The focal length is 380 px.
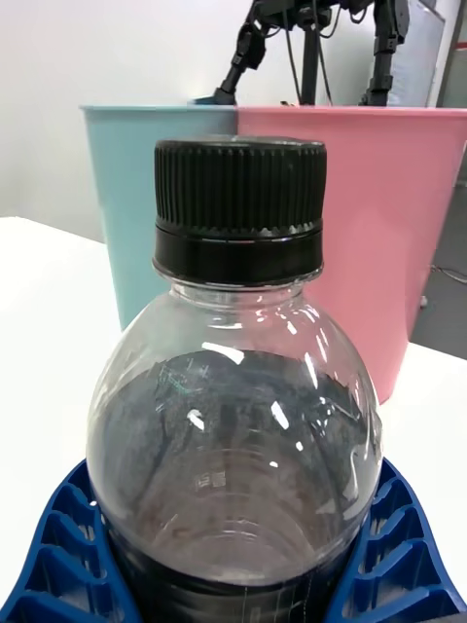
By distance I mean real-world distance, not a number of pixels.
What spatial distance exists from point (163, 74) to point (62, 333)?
64.58 inches

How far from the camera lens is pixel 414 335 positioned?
6.549ft

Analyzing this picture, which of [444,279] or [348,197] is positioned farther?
[444,279]

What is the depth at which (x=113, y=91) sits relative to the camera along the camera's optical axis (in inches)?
59.01

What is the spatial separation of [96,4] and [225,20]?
0.726m

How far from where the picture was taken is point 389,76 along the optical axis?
69.7 centimetres

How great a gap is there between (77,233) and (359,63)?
283.2cm

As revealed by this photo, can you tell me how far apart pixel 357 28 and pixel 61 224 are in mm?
2829

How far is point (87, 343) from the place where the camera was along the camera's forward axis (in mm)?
402

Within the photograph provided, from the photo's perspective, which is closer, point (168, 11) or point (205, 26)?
point (168, 11)

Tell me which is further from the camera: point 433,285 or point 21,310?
point 433,285

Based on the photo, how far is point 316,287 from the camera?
25.6cm

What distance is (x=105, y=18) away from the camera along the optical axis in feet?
4.553

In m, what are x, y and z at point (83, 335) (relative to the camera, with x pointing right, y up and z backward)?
(-0.160, -0.023, -0.416)

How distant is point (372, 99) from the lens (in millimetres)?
713

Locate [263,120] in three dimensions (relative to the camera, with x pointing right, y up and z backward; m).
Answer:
(0.020, 0.118, -0.230)

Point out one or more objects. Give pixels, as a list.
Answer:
- bottle [234,409]

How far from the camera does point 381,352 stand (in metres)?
0.286
